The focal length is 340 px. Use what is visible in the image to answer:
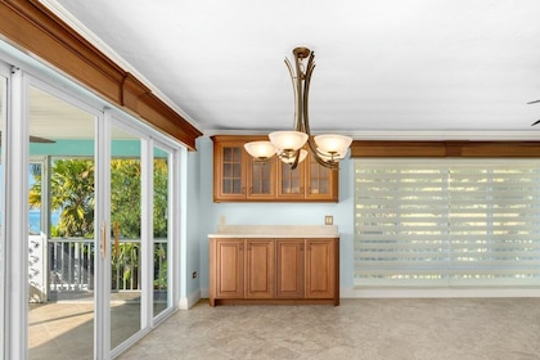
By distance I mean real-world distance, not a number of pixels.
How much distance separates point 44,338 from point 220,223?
273 cm

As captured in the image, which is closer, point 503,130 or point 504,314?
point 504,314

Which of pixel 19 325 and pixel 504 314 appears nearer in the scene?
pixel 19 325

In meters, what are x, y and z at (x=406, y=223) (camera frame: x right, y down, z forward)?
(2.10, 0.66, 4.94)

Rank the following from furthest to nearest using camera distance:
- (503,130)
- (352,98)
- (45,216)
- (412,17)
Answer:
1. (503,130)
2. (352,98)
3. (45,216)
4. (412,17)

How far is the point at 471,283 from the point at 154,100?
4909 millimetres

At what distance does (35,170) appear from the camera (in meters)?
2.42

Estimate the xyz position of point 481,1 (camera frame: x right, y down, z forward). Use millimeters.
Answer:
(1216, -1013, 1909)

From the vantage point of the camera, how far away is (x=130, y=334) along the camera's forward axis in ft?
11.4

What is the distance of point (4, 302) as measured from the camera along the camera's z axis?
212cm

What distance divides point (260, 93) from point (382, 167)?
8.00 ft

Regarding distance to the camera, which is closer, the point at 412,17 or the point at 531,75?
the point at 412,17

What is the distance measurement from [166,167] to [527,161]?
204 inches

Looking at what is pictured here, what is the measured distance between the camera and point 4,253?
214cm

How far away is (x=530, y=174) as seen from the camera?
15.8 ft

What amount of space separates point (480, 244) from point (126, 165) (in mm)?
4866

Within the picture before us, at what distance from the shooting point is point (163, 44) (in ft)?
8.80

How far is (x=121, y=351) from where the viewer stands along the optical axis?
10.3 feet

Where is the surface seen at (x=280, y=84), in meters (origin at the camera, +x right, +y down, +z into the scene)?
(0.13, -0.88, 3.31)

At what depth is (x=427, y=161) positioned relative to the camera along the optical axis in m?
5.00

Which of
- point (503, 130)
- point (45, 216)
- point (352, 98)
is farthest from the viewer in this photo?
point (503, 130)

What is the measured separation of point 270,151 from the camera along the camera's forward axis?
252 cm

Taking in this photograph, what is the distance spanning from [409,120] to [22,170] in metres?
3.96
